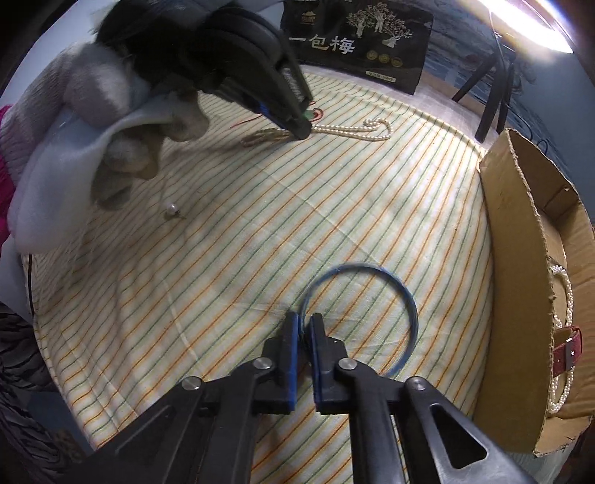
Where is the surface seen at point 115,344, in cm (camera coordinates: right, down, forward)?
(-12.8, 6.0, 11.3)

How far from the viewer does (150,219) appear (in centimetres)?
15.2

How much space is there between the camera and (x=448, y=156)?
181 millimetres

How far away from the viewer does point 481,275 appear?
5.07 inches

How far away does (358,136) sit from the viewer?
188 millimetres

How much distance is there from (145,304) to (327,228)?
0.431 feet

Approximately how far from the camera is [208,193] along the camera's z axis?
0.160 m

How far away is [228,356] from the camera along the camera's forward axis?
4.51 inches

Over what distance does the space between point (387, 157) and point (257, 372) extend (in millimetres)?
189

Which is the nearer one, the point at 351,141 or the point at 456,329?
the point at 456,329

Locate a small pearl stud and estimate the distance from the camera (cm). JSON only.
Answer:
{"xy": [171, 210], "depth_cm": 15.2}

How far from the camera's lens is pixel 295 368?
77mm

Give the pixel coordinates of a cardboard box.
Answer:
[517, 260]

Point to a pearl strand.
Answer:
(569, 305)

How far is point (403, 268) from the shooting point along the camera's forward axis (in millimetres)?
133

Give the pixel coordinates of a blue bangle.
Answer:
(403, 293)

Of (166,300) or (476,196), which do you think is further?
(476,196)

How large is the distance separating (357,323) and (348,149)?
14.3 cm

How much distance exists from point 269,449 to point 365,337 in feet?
0.276

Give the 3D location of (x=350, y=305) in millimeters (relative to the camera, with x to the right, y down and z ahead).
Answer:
(29, 26, 125)

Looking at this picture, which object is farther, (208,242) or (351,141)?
(351,141)
